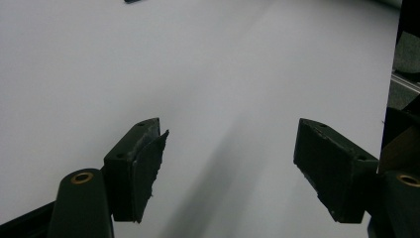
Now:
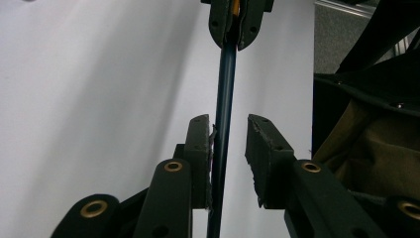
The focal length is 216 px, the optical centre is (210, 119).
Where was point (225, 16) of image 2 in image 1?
moved
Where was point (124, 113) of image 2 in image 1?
[218, 41]
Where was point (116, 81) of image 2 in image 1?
[217, 20]
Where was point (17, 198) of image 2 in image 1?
[120, 69]
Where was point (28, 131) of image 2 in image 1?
[142, 30]
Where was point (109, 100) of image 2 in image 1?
[208, 30]
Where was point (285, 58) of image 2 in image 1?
[367, 47]
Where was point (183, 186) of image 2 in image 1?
on the gripper
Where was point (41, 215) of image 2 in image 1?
[133, 86]
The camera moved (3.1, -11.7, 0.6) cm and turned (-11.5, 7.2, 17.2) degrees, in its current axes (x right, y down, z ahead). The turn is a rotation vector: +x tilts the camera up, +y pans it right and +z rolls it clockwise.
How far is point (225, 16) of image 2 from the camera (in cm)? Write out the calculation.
Match in image 1: it moved, so can't triangulate
Depth by eye ≈ 9.8 cm
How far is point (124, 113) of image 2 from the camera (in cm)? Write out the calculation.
Match in image 1: (218, 41)
Lens distortion: small
With the camera's turn undone = (218, 41) rotated by (11.5, -7.2, -17.2) degrees = (157, -8)
Shift in y = -8 − 113 = -121 px
Pixels from centre = -8 − 119 = -127 px
Depth = (focal length × move down − pixels from centre × move ahead) ÷ shift = (216 × (-11.7) − (-127) × 0.6) ÷ (-121) = (-2527.2 − (-76.2)) ÷ (-121) = -2451 ÷ (-121) = 20.3 cm
